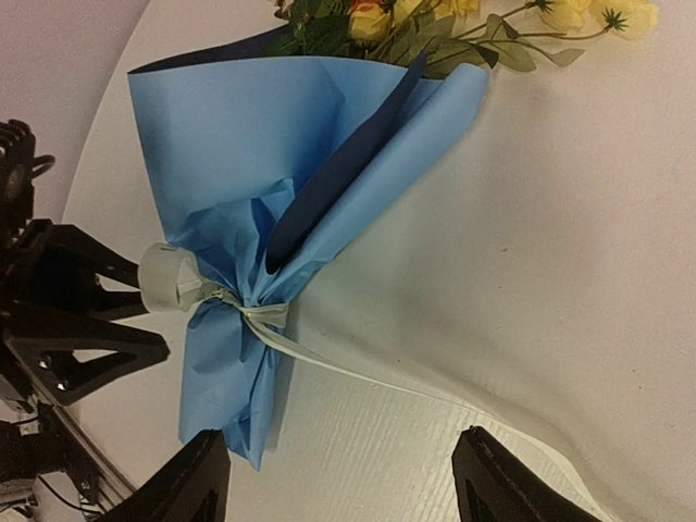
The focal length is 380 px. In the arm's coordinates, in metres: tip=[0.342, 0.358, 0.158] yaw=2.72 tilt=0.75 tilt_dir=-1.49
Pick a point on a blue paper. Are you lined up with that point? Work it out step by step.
Blue paper: at (237, 133)
Spot straight below the gripper: (441, 375)
Gap right in the picture ~ -0.076 m
Gap up in the picture ~ 0.130 m
Picture right, in the arm's axes = (cos(yaw), sin(yaw)) = (cos(2.72), sin(2.72)) = (-0.912, 0.409)
Picture up, in the arm's axes = (-sin(yaw), cos(yaw)) = (-0.409, -0.912)
Move = gap right * picture right + gap up * picture up = -0.076 * (-0.912, 0.409) + 0.130 * (-0.409, -0.912) = (0.016, -0.150) m
New position = tip + move = (0.342, 0.358) + (0.016, -0.150) = (0.358, 0.208) m
Length of the move = sqrt(0.016**2 + (-0.150)**2) = 0.151 m
Lined up (within 0.02 m)? 0.151 >= 0.02, so no
